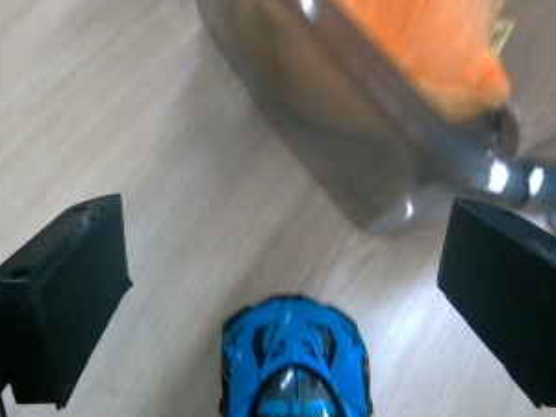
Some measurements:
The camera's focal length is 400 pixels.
Give the depth of the point at [76, 189] relative to the camera. Answer in inches.
=> 8.8 inches
the depth at the point at [347, 379] (inches)?
=> 7.0 inches
How far does the camera sit from the point at [0, 143] (inches)?
=> 9.0 inches
